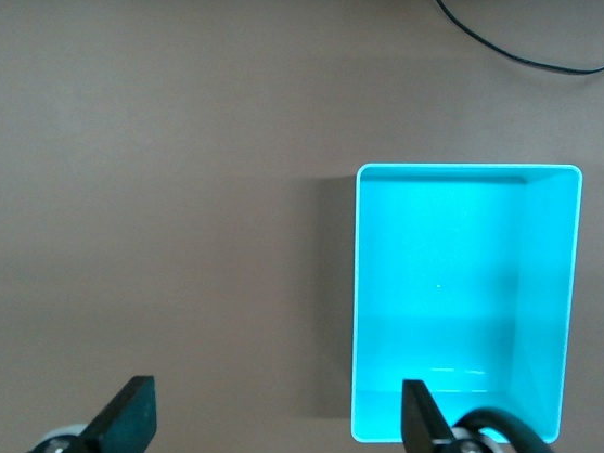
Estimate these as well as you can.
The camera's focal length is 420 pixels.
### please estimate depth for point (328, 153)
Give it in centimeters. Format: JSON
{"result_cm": 54.4}

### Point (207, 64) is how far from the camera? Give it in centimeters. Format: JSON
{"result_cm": 53.6}

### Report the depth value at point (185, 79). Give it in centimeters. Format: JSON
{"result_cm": 53.9}

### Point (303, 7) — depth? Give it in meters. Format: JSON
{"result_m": 0.526}

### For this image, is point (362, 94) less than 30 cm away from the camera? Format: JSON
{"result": false}

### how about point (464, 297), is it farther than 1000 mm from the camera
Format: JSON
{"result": false}

